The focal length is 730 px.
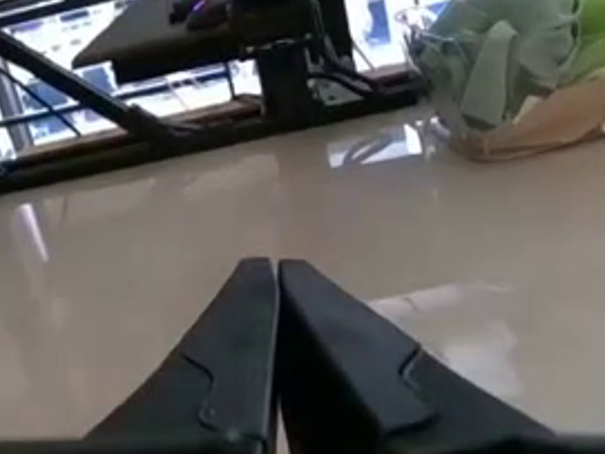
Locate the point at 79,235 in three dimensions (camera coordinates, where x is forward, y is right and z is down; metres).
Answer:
(0.620, -0.197, 0.008)

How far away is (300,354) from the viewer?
86 mm

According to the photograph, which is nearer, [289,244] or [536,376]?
[536,376]

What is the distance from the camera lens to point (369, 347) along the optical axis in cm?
7.8

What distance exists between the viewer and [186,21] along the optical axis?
1130mm

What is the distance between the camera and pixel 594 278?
435 millimetres

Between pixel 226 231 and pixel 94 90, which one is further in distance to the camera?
pixel 94 90

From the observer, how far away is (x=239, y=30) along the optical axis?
27.70 inches

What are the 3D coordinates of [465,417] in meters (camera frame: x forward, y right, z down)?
(0.065, 0.014, 0.016)

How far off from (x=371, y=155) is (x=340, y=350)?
23.29 inches

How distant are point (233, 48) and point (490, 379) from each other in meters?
0.463

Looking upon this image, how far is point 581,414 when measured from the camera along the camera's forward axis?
0.345 metres

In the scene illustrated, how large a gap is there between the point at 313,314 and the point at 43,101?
0.799m

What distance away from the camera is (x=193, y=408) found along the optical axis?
6.3 centimetres

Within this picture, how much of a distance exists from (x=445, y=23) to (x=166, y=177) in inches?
11.78

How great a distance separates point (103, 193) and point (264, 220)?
0.207 metres

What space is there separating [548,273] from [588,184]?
0.122 meters

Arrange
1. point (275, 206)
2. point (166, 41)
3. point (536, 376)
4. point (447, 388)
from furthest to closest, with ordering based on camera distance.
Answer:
point (166, 41), point (275, 206), point (536, 376), point (447, 388)

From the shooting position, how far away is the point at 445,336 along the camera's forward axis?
41.1cm

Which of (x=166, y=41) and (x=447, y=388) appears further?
(x=166, y=41)

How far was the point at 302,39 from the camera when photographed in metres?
0.723

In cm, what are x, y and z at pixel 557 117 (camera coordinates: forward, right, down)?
(58.2, 19.5, -8.6)

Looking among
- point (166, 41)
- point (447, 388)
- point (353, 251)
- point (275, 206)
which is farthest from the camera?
point (166, 41)
